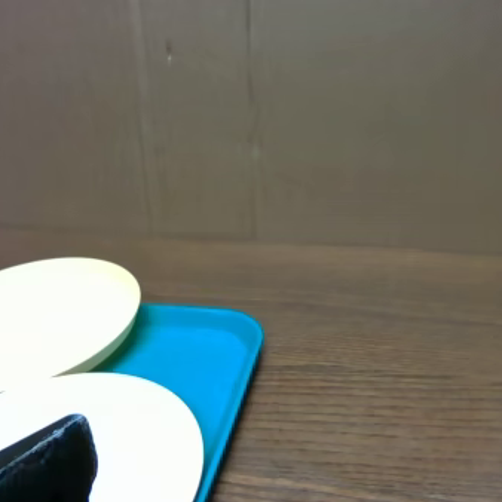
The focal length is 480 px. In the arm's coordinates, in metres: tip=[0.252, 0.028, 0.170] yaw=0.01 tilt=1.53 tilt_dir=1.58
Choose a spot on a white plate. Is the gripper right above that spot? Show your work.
White plate: pixel (27, 326)
Where the gripper would land: below the image
Offset right in the image ≈ -0.272 m
Offset up in the image ≈ 0.295 m
Image right, in the arm's axes = (cos(yaw), sin(yaw)) = (cos(0.01), sin(0.01)) = (1.000, 0.010)
Image up, in the arm's axes = (-sin(yaw), cos(yaw)) = (-0.010, 1.000)
Move = offset right × image right + offset up × image up = -0.272 × (1.000, 0.010) + 0.295 × (-0.010, 1.000) = (-0.275, 0.292) m
Target = tip + move = (0.252, 0.028) + (-0.275, 0.292) = (-0.023, 0.320) m
Distance to move = √((-0.275)² + 0.292²) = 0.401 m
Lined up (within 0.02 m)? 0.401 ≥ 0.02, so no
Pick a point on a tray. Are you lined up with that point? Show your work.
Tray: pixel (189, 348)
Where the gripper would land: below the image
Offset right in the image ≈ -0.118 m
Offset up in the image ≈ 0.273 m
Image right, in the arm's axes = (cos(yaw), sin(yaw)) = (cos(0.01), sin(0.01)) = (1.000, 0.010)
Image up, in the arm's axes = (-sin(yaw), cos(yaw)) = (-0.010, 1.000)
Move = offset right × image right + offset up × image up = -0.118 × (1.000, 0.010) + 0.273 × (-0.010, 1.000) = (-0.121, 0.272) m
Target = tip + move = (0.252, 0.028) + (-0.121, 0.272) = (0.131, 0.300) m
Distance to move = √((-0.121)² + 0.272²) = 0.298 m
Lined up (within 0.02 m)? 0.298 ≥ 0.02, so no
